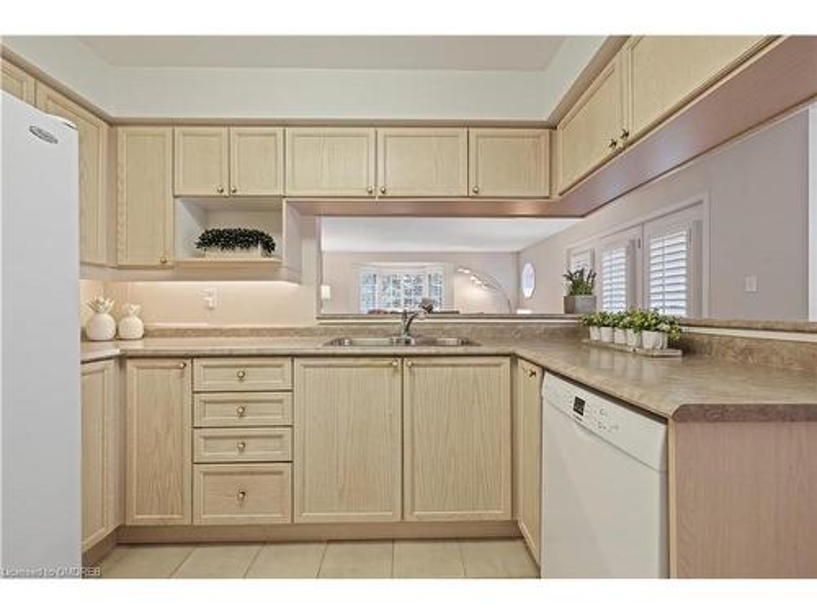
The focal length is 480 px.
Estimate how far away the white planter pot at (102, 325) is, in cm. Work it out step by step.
Edge pixels: (84, 327), (116, 327)
Physical span ≈ 16.8 cm
Span in the image = 116 - 84 = 32 px
Distance from the camera = focal length * physical span / span in the image = 480 * 16.8 / 32 = 252.0 cm
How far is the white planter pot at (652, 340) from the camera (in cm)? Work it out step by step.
Edge pixels: (641, 340), (667, 340)
Physical span ≈ 10.2 cm
Span in the image = 667 - 641 = 26 px
Distance from the camera = focal length * physical span / span in the image = 480 * 10.2 / 26 = 188.3 cm
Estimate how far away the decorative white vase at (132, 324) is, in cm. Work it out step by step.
Edge pixels: (131, 303), (131, 340)
Physical span ≈ 20.2 cm
Span in the image = 340 - 303 = 37 px
Distance from the camera = focal length * physical span / span in the image = 480 * 20.2 / 37 = 262.1 cm
